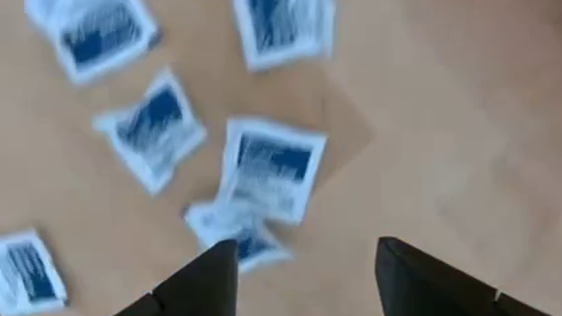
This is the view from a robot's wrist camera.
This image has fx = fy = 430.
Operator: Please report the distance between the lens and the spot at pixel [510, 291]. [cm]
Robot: 24.7
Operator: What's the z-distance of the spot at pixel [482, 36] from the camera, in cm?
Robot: 20.5
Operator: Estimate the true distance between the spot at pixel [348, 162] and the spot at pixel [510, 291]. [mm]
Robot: 126
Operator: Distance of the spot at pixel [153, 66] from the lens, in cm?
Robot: 20.4
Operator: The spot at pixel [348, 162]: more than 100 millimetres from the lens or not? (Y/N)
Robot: Y
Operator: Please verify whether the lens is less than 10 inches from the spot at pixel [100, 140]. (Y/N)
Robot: Y
